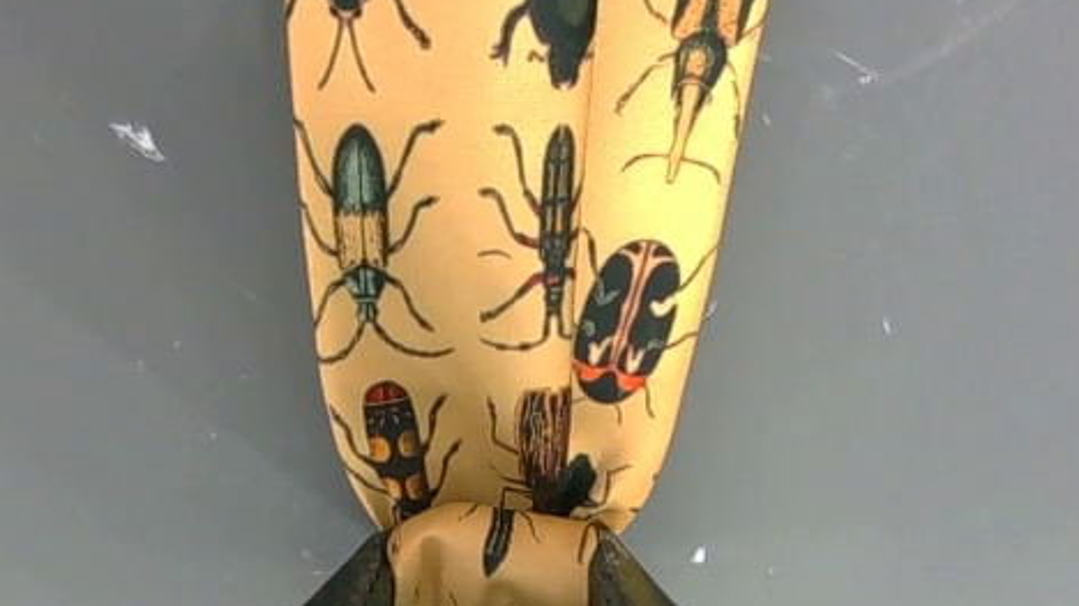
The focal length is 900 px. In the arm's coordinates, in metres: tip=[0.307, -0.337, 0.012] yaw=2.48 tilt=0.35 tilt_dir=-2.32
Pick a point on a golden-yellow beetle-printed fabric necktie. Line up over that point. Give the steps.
Golden-yellow beetle-printed fabric necktie: at (519, 54)
Going straight down, the gripper lands at: (494, 550)
Gap right in the image ≈ 0.003 m
Gap up in the image ≈ 0.077 m
Image right, in the arm's axes = (cos(yaw), sin(yaw)) = (cos(2.48), sin(2.48)) = (-0.789, 0.614)
Image up, in the arm's axes = (-sin(yaw), cos(yaw)) = (-0.614, -0.789)
Move = gap right · image right + gap up · image up = 0.003 · (-0.789, 0.614) + 0.077 · (-0.614, -0.789) = (-0.050, -0.059) m
New position = tip + move = (0.307, -0.337) + (-0.050, -0.059) = (0.257, -0.396) m
Length of the move = √((-0.050)² + (-0.059)²) = 0.077 m
Lined up before the move (within 0.02 m)? 0.077 ≥ 0.02, so no
